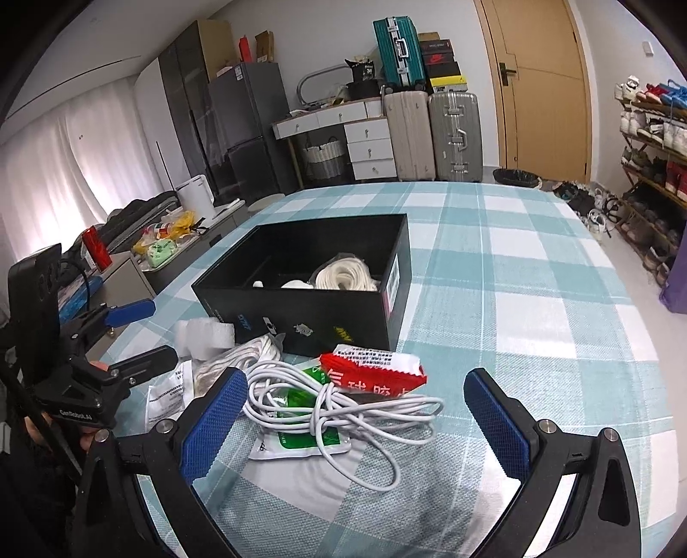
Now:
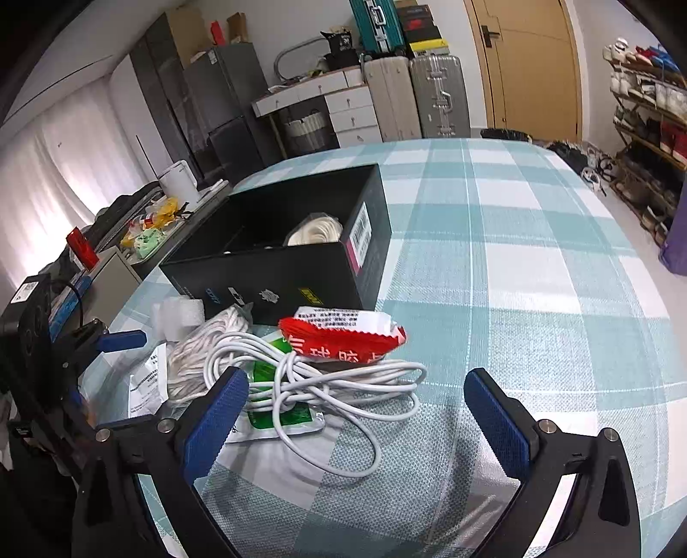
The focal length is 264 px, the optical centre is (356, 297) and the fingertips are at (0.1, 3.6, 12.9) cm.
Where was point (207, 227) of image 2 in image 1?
[236, 254]
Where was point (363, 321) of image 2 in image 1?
[396, 361]
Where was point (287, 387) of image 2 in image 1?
[325, 414]
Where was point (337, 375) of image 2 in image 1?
[372, 405]
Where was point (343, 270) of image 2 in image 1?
[378, 316]
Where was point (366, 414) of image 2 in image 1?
[393, 438]
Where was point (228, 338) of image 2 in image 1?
[264, 365]
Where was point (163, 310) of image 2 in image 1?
[190, 328]
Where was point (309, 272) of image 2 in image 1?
[345, 314]
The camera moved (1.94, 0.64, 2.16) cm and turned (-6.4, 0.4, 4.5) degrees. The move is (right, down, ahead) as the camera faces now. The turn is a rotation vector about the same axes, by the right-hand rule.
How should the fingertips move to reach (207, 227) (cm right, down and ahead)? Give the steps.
Match in image 1: (236, 254)
Lens distortion: too large to triangulate
Depth ≈ 23.0 cm
Right of the camera ≈ -15.1 cm
Down from the camera ≈ -7.1 cm
Offset = (right, down, depth) - fingertips = (-15.1, -7.1, 23.0) - (0.1, 3.6, 12.9) = (-15.2, -10.7, 10.1) cm
Between the fingers? no
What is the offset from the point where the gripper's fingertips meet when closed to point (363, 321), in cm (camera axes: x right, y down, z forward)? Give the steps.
Match in image 1: (396, 361)
Lens distortion: small
Corrected for the turn = (396, 361) rotated by (6.4, -0.4, -4.5) degrees = (397, 327)
Disparity in x = 397 - 363 = 34 px
Pixels from centre = 397 - 356 = 41 px
Depth = (focal length * move right - pixels from centre * move ahead) / disparity = (264 * 1.94 - 41 * 2.16) / 34 = (512.16 - 88.56) / 34 = 423.6 / 34 = 12.5 cm
Right of the camera = (x - centre x) * depth / focal length = (363 - 356) * 12.5 / 264 = 0.3 cm
Down from the camera = (y - centre y) * depth / focal length = (321 - 297) * 12.5 / 264 = 1.1 cm
Offset = (right, down, depth) - fingertips = (0.3, 1.1, 12.5) - (0.1, 3.6, 12.9) = (0.2, -2.5, -0.4) cm
Between the fingers? no
